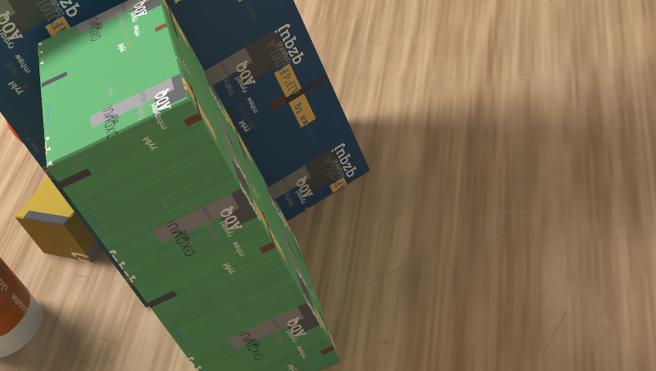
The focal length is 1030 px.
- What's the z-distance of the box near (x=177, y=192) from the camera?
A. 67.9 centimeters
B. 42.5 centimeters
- B.
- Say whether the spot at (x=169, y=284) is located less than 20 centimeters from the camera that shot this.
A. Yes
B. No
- B.
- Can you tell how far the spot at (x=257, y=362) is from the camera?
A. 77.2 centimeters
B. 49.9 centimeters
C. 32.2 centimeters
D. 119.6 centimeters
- B.
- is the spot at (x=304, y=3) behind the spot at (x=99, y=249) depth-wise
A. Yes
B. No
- A.
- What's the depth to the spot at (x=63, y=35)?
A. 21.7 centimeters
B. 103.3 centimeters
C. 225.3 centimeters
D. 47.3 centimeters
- D.
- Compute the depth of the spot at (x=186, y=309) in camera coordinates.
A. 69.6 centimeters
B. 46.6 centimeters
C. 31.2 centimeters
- B.
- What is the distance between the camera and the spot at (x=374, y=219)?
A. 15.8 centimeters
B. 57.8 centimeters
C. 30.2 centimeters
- B.
